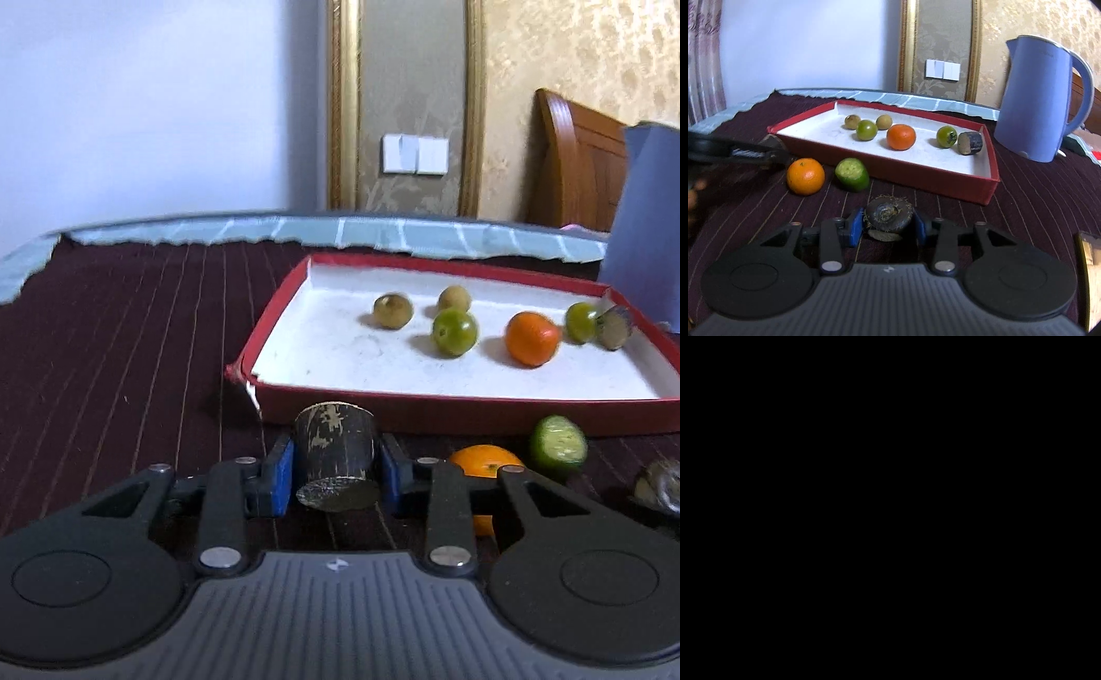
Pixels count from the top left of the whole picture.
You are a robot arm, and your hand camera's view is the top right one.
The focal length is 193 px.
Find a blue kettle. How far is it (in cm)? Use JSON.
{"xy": [1039, 103], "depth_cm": 24.7}
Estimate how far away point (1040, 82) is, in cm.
23.1
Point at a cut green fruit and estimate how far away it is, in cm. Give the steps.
Position in the image: (852, 174)
Endpoints: (843, 159), (861, 189)
Size in the image = sqrt((861 - 843)**2 + (189 - 159)**2) = 35 px
Actual size ~ 3.7 cm
Distance from the camera = focal length * actual size / size in the image = 193 * 3.7 / 35 = 20.4 cm
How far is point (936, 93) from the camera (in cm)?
90.7
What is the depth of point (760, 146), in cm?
14.0
